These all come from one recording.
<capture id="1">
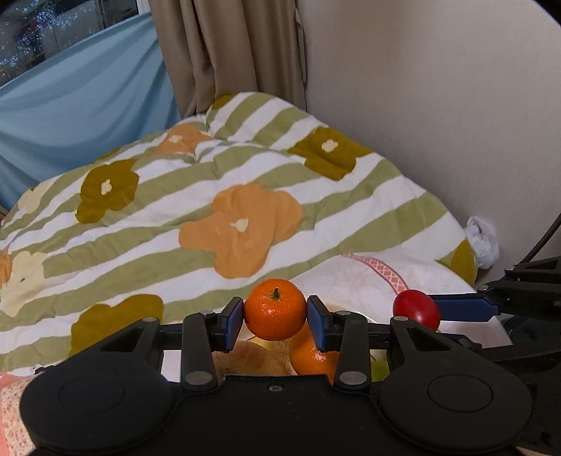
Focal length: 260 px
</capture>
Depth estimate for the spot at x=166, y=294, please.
approx. 47.4 centimeters

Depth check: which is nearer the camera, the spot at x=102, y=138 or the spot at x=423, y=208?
the spot at x=423, y=208

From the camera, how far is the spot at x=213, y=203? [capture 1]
approx. 62.8 centimeters

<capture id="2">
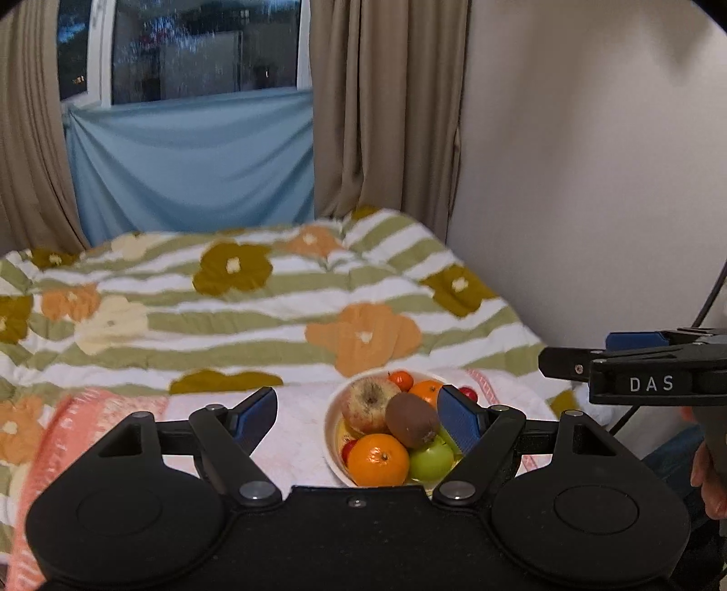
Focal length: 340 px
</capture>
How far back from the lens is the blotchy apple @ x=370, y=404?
approx. 36.4 centimeters

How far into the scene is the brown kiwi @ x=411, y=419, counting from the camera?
approx. 31.8 centimeters

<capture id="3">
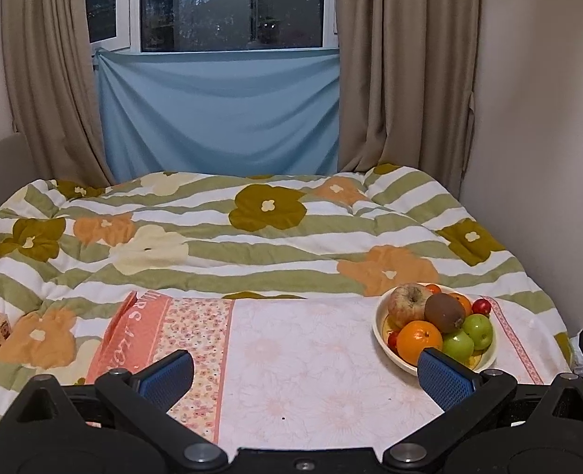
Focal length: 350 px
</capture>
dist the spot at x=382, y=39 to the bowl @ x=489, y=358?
approx. 124.2 centimeters

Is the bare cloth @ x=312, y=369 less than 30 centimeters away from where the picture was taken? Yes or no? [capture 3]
no

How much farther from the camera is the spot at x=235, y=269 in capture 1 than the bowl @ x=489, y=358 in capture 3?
10.8 centimeters

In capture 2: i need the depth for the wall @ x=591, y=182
approx. 74.0 centimeters

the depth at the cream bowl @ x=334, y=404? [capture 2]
approx. 39.9 centimeters

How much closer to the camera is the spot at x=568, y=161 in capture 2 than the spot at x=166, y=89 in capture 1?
23.7 centimeters

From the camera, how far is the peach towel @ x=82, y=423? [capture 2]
approx. 34.0 centimeters

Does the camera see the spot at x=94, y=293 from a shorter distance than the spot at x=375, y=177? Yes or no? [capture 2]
yes

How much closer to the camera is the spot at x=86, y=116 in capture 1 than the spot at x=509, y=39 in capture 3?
14.6 centimeters

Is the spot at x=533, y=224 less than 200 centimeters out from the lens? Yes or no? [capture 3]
yes

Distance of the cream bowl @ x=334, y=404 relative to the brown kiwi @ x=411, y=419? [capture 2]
approx. 11.5 centimeters

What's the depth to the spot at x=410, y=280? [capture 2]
approx. 101.0 centimeters

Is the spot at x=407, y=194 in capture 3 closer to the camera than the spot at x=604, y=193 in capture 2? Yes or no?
no

